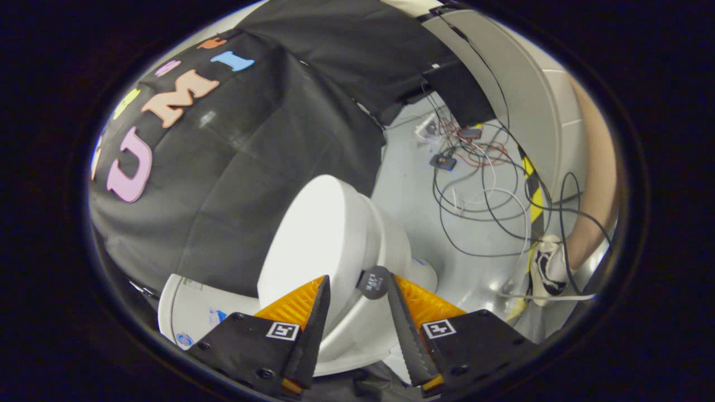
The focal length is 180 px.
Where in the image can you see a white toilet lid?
[313,234]

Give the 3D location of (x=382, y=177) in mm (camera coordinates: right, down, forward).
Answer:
(100, -175, 885)

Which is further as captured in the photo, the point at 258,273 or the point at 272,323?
the point at 258,273

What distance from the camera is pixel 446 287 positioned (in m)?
0.406

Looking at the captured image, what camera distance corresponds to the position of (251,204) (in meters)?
0.593

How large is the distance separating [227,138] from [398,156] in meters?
0.786

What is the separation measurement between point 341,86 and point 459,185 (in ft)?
3.045

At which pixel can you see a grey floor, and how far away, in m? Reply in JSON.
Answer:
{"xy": [413, 185], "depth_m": 0.695}

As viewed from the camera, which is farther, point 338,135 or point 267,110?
point 338,135

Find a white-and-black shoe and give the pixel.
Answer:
(549, 268)

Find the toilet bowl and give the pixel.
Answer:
(363, 329)

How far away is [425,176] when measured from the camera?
0.669m

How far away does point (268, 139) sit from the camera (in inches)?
24.82

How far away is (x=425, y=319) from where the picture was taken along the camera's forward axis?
80 millimetres

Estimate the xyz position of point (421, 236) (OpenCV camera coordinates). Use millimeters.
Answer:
(190, 103, 558)

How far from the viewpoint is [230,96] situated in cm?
46.9

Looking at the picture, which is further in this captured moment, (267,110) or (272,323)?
(267,110)

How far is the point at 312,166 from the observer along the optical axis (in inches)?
30.09

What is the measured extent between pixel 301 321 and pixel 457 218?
0.518 meters

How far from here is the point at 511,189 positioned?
376mm

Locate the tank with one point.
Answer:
(190, 312)

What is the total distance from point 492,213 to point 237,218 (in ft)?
2.697
